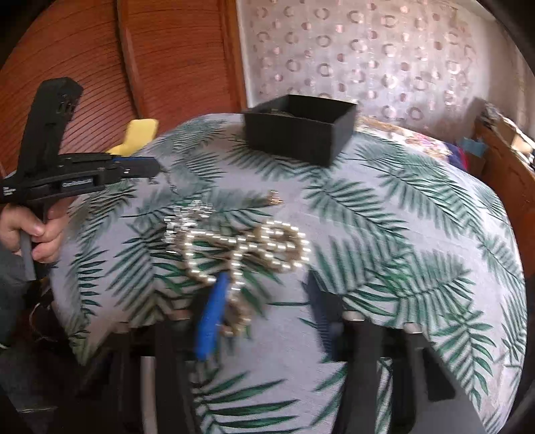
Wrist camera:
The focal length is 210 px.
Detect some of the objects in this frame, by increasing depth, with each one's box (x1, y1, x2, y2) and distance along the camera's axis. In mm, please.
- white pearl necklace: [164, 200, 310, 335], 155 mm
- small gold earring: [266, 190, 285, 206], 200 mm
- black open box: [243, 94, 357, 167], 208 mm
- yellow chair: [106, 119, 158, 157], 541 mm

